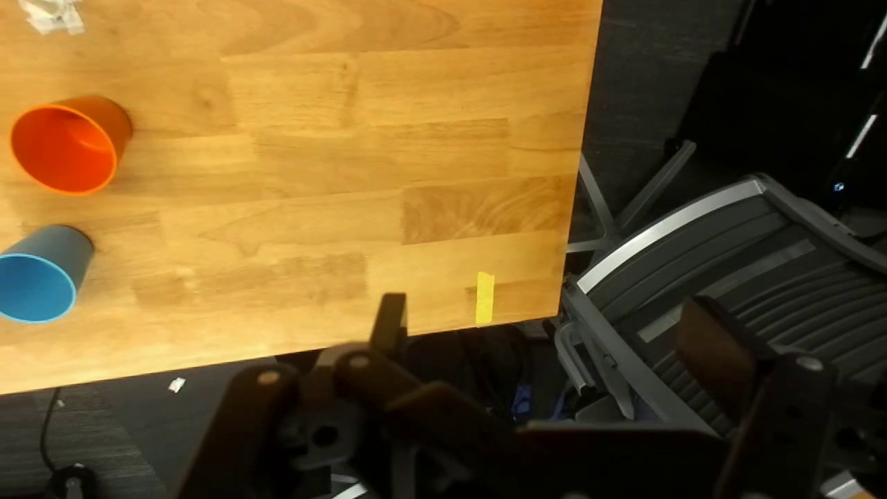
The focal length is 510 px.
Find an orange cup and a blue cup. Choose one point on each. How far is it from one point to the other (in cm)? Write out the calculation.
Orange cup: at (72, 134), depth ≈ 48.9 cm
Blue cup: at (38, 288), depth ≈ 52.4 cm
Difference across the image ≈ 16.3 cm
Depth difference = 52.4 - 48.9 = 3.5 cm
Straight-line distance = √(difference across the image² + depth difference²) = √(16.3² + 3.5²) = 16.7 cm
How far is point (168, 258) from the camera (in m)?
0.579
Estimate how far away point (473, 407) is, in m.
0.092
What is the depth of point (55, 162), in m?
0.459
